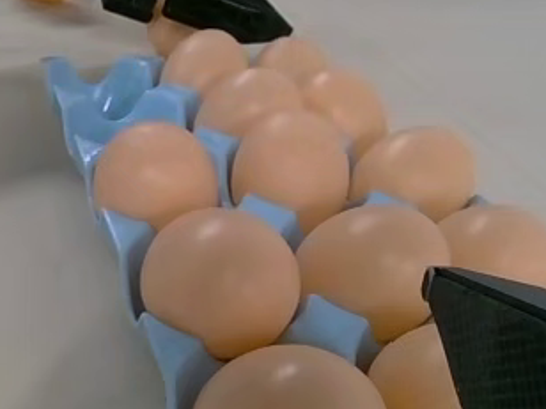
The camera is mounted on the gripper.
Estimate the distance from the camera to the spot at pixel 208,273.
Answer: 19.8 cm
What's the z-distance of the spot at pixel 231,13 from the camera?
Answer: 39.9 cm
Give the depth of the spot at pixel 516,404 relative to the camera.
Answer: 8.5 cm
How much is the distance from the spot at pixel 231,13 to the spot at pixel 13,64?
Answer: 13.4 cm
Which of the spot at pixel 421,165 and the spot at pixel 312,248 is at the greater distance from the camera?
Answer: the spot at pixel 421,165
